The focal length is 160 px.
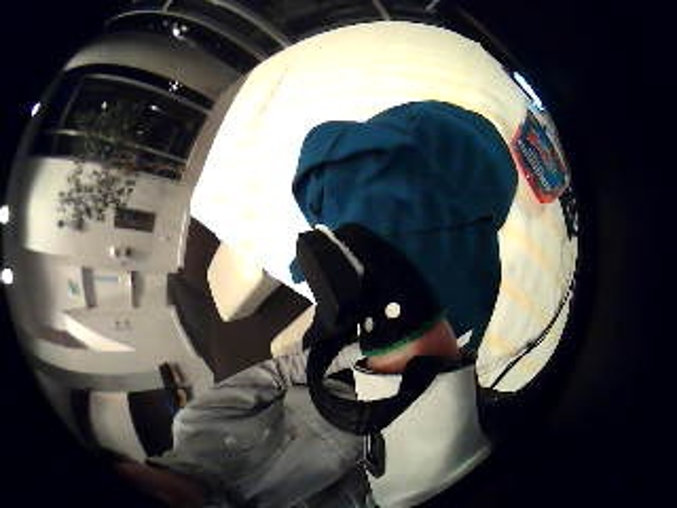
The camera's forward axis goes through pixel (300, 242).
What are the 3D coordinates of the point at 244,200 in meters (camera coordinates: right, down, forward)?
(-0.148, -0.115, 0.414)

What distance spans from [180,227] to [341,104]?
294.1 cm

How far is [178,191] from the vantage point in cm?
216.9

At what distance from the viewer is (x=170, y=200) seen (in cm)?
209.6

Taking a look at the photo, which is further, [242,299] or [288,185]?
[242,299]

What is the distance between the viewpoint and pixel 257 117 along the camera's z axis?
44.1cm

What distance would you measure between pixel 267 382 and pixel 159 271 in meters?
2.989

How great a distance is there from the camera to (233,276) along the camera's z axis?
36.29 inches

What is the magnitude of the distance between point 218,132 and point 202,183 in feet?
0.849

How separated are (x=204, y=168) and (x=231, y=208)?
400 millimetres

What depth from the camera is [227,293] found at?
0.939 metres

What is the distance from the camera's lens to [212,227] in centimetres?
51.6

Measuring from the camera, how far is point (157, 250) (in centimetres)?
212.6

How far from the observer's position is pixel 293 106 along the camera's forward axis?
347mm

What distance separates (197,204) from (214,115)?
612 mm

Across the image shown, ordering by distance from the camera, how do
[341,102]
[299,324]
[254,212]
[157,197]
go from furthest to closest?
1. [157,197]
2. [299,324]
3. [254,212]
4. [341,102]

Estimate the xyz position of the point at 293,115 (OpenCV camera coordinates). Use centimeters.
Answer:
(-1.8, -32.0, 34.3)

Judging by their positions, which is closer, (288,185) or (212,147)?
(288,185)

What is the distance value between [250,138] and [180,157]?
286.1 centimetres

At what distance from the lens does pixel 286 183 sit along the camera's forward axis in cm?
33.1

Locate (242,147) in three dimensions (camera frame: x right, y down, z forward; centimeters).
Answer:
(-18.6, -30.9, 46.1)

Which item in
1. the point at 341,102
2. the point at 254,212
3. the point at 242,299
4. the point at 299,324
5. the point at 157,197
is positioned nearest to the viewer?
the point at 341,102
